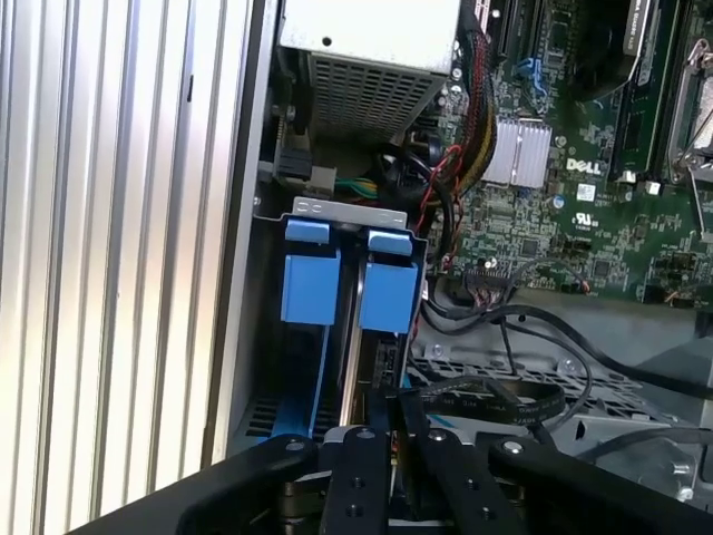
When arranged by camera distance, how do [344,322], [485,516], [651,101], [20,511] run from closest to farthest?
[485,516], [344,322], [651,101], [20,511]

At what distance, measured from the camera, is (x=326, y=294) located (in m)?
0.17

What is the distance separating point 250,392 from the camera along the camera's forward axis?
0.25 m

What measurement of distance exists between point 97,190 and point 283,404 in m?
0.20

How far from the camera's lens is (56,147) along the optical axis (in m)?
0.30

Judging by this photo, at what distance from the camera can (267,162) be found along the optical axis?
17.5 centimetres

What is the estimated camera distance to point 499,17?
0.30 metres

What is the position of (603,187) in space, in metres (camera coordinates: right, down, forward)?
(0.181, -0.063, 0.321)

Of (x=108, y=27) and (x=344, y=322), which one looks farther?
(x=108, y=27)

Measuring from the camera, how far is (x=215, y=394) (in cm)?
16.1

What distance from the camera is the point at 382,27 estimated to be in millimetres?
156

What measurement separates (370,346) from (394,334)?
0.036 ft

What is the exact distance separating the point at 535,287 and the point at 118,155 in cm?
31.2

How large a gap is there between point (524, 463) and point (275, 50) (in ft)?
0.49

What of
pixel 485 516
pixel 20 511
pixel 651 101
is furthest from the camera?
pixel 20 511

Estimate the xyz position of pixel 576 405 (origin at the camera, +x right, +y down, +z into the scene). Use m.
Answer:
(0.126, 0.075, 0.249)

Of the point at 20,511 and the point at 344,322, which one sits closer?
the point at 344,322

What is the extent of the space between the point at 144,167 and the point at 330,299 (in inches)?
8.38

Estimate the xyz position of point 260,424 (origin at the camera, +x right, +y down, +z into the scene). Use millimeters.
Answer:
(-50, 79, 231)

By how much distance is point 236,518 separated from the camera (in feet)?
0.29

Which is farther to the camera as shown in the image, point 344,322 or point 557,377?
point 557,377

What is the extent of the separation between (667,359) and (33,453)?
0.44 metres

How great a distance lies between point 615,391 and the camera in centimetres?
29.8
